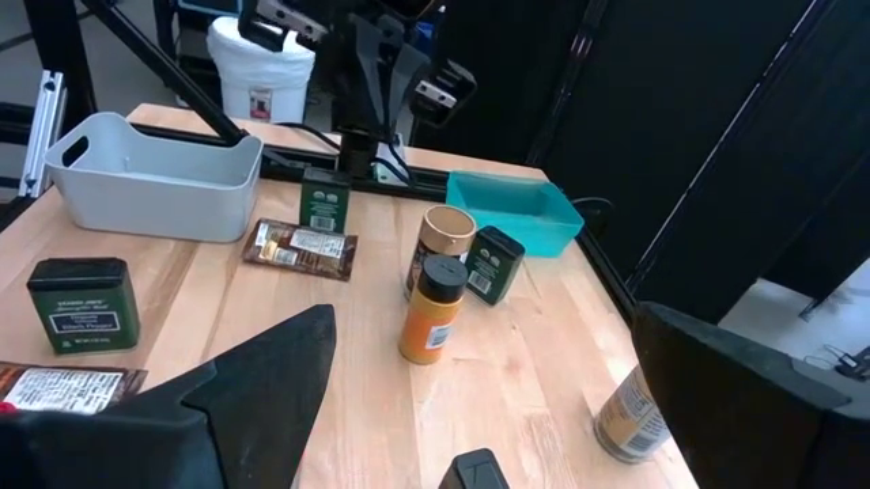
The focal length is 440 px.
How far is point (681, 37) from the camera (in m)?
1.18
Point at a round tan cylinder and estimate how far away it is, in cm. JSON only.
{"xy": [449, 228], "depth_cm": 47.5}
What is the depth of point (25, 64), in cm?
191.7
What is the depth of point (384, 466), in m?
0.36
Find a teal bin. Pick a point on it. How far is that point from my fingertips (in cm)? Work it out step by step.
Where the fingertips would meet: pixel (480, 321), depth ≈ 10.9 cm
Teal bin: pixel (524, 205), depth ≈ 71.8 cm
Forward = object depth - fingertip depth = 71.8 - 10.9 = 60.9 cm
Right of the fingertips ≈ 12.9 cm
Down from the fingertips ≈ -8.4 cm
Straight-line distance = √(forward² + right² + down²) = √(60.9² + 12.9² + (-8.4)²) = 62.8 cm
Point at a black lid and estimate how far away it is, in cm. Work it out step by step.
Location: (442, 279)
Edge pixels: (436, 300), (449, 257)
Span in pixels = √((449 - 436)² + (300 - 257)²) = 45 px
Real span ≈ 4.2 cm
Distance = focal length · real span / span in pixels = 440 · 4.2 / 45 = 41.1 cm
